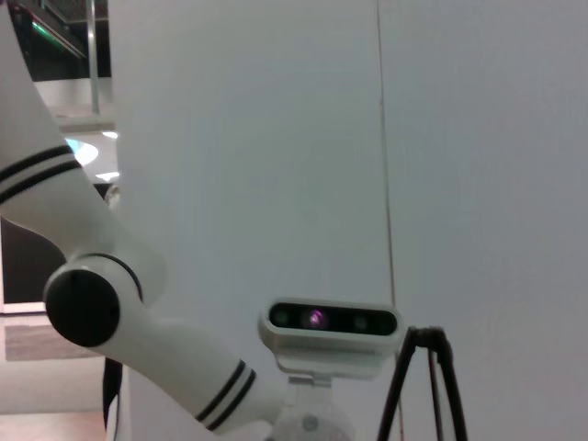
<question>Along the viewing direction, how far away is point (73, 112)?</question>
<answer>about 165.1 inches</answer>
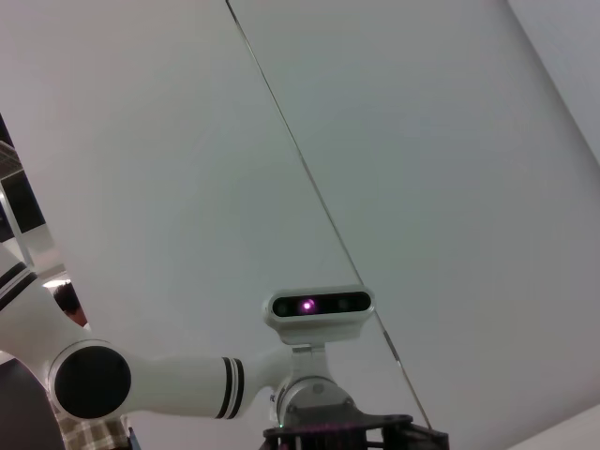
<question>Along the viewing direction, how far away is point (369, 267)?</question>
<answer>about 33.4 inches</answer>
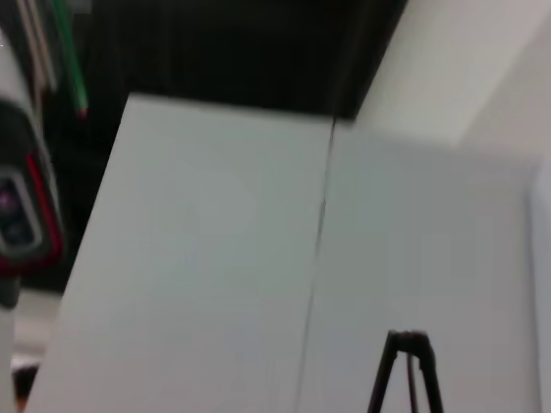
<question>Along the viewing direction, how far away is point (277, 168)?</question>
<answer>about 42.9 inches</answer>
